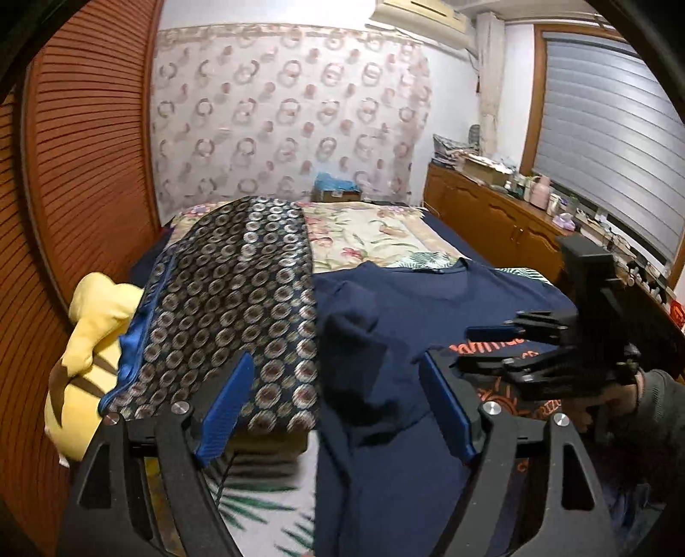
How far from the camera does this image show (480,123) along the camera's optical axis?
165.2 centimetres

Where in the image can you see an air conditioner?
(423, 16)

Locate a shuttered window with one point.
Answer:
(607, 142)

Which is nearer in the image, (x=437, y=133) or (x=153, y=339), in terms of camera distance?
(x=153, y=339)

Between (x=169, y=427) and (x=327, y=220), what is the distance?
1228 mm

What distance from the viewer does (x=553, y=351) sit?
0.16 metres

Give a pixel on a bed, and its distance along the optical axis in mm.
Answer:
[367,233], 1151 mm

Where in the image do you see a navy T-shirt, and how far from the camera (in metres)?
(433, 309), 0.326 metres

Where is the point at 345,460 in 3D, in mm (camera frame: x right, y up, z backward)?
(7, -129, -169)

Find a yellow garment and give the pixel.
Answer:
(89, 342)

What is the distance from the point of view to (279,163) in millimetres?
1754

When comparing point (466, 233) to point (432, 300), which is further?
point (466, 233)

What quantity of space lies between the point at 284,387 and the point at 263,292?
0.09 metres

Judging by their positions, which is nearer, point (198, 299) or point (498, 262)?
point (198, 299)

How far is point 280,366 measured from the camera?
0.17 meters

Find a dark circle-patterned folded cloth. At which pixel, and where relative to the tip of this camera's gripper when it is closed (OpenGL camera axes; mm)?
(240, 291), offset (-85, 32, -94)

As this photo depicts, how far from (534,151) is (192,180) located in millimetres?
2565

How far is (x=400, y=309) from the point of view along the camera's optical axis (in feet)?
1.04

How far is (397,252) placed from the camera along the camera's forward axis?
3.389 feet

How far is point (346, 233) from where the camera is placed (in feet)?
3.70

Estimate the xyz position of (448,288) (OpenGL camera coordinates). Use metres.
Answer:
(0.165, 0.000, -0.369)

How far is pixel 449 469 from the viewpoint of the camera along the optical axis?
164 millimetres

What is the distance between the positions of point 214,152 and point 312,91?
81.9 centimetres
